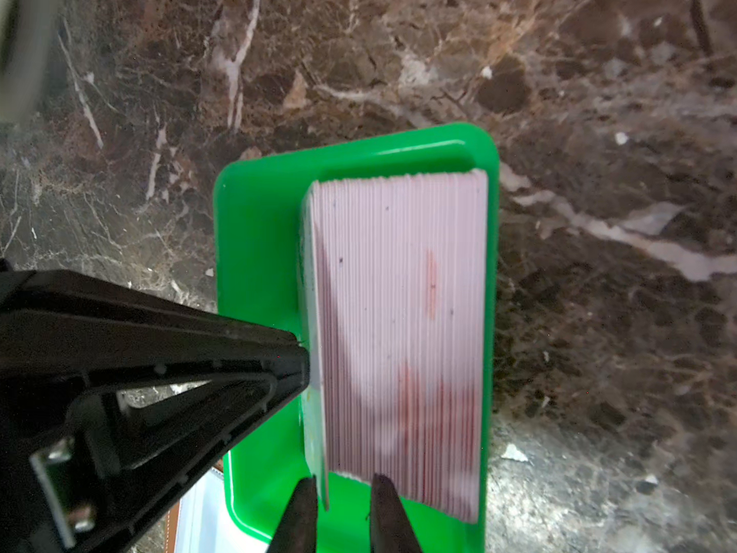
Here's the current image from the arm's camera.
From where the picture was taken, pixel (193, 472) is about 95 mm away.
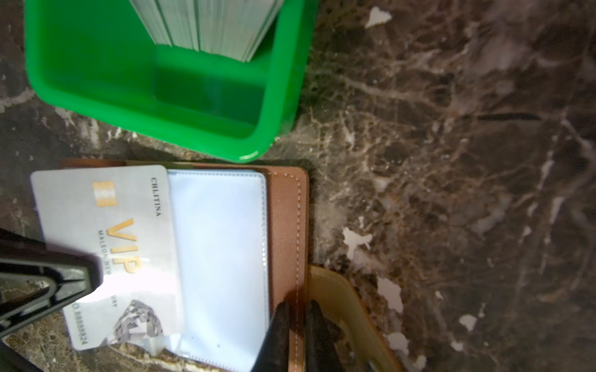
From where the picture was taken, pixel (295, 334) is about 97 mm away.
